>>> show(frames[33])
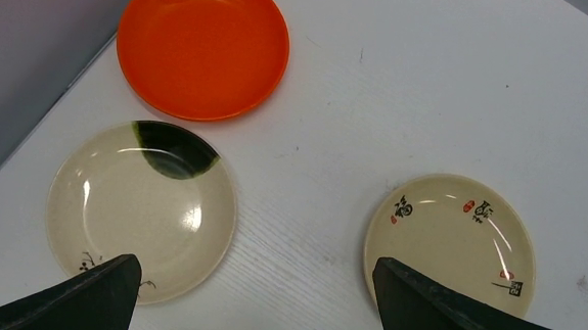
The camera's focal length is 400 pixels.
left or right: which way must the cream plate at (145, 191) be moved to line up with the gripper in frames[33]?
right
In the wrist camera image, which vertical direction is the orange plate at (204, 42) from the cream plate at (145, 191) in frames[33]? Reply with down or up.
up
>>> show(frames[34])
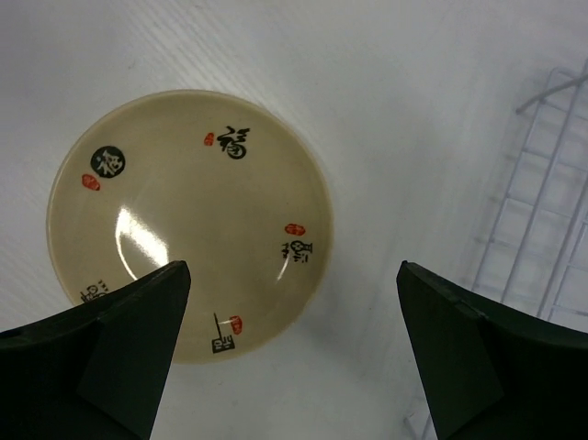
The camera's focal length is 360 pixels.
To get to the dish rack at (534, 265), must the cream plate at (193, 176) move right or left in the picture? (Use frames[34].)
right
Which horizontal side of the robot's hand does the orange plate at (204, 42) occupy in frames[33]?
left
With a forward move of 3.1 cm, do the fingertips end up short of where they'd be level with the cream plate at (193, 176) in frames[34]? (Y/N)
Y
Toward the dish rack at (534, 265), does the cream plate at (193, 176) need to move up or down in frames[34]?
down
